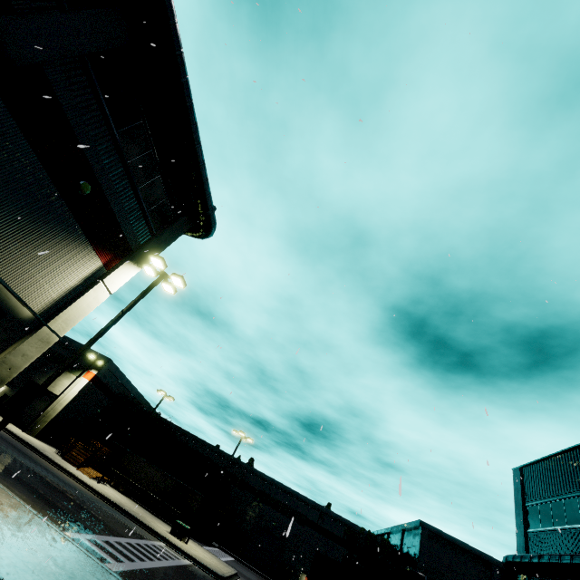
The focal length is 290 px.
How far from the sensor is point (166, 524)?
30391 millimetres

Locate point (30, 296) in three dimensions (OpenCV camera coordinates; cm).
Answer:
(-903, 24, 1009)

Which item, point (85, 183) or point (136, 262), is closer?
point (85, 183)

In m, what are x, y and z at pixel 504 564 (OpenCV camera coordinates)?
(14.07, 17.99, 19.03)

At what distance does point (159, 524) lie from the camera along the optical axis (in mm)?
27391

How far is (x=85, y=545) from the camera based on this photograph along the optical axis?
12.1 m

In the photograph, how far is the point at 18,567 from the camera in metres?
7.06

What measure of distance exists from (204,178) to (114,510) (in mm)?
26057

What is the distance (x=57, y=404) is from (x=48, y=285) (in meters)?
34.4

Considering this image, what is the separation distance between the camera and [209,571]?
21.3 m

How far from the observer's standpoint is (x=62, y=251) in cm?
1060

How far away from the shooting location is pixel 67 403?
35.4 meters

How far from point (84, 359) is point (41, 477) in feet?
78.7

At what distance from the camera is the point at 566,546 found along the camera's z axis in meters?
16.4

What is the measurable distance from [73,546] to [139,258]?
1114cm

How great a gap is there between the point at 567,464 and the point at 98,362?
156ft

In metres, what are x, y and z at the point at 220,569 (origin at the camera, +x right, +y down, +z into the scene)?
(-5.69, 22.94, 23.80)

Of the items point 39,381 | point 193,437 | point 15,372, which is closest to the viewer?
point 15,372

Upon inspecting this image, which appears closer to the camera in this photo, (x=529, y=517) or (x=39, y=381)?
(x=529, y=517)

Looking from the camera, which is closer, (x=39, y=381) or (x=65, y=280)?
(x=65, y=280)

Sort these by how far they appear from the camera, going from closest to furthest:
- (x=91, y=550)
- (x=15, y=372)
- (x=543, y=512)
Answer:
(x=15, y=372) → (x=91, y=550) → (x=543, y=512)

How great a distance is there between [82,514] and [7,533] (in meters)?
10.4

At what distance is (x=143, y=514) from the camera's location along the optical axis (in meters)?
27.4
